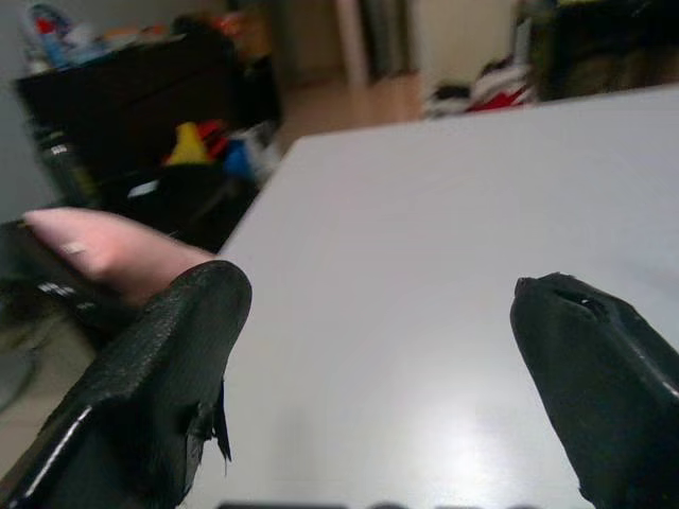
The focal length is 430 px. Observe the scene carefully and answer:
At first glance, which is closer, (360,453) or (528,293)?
(528,293)

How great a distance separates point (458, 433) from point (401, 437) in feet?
0.11

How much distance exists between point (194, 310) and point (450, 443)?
8.16 inches

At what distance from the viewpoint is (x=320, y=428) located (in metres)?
0.26

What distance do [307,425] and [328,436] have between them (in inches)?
0.64

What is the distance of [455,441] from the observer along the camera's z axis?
23.9 cm

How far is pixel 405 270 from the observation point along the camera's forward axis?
37.8 centimetres

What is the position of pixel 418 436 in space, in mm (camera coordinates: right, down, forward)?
(43, 103, 246)

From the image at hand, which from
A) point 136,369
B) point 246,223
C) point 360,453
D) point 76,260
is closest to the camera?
point 136,369

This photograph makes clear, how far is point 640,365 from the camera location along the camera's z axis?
6.4 cm

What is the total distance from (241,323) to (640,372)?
0.255 feet

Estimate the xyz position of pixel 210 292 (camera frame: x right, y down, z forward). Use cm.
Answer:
(-2.5, 0.7, 8.2)

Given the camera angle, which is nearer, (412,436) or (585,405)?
(585,405)

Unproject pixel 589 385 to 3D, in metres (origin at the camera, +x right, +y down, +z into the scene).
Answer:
(0.042, 0.022, 0.074)

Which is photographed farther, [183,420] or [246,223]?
[246,223]

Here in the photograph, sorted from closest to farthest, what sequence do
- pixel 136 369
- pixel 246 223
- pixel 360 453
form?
pixel 136 369 < pixel 360 453 < pixel 246 223

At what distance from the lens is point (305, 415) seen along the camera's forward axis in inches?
10.71

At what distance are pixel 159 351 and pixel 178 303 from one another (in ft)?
0.04

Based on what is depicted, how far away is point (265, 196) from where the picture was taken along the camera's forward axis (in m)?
0.58

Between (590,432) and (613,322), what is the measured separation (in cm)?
1.9

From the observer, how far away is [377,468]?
235 mm

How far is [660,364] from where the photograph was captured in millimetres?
63

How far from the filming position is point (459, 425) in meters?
0.25
